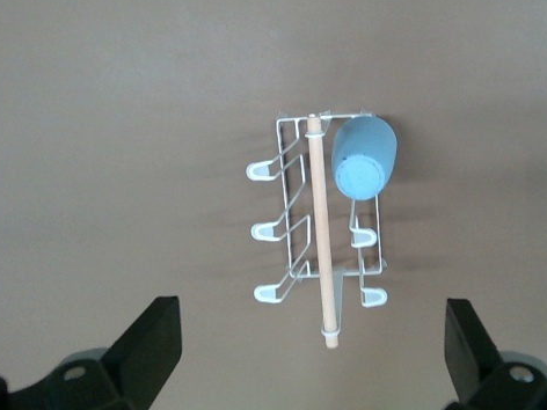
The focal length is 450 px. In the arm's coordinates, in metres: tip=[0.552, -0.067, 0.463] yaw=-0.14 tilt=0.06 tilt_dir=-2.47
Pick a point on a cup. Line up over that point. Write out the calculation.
Cup: pixel (363, 161)
Spot straight below the gripper: (342, 177)
Offset right in the picture: about 0.022 m
Offset up in the picture: about 0.016 m
Picture right, in the arm's axes = (cos(yaw), sin(yaw)) = (cos(-0.14), sin(-0.14)) = (0.990, -0.140)
Picture up, in the arm's axes = (-sin(yaw), cos(yaw)) = (0.140, 0.990)
Move = offset right * picture right + offset up * picture up = 0.022 * (0.990, -0.140) + 0.016 * (0.140, 0.990) = (0.024, 0.013) m
Goal = tip + move = (0.552, -0.067) + (0.024, 0.013) = (0.576, -0.054) m
Distance to move = sqrt(0.024^2 + 0.013^2) = 0.027 m
Lined up to begin with (within 0.02 m)? 0.027 >= 0.02, so no
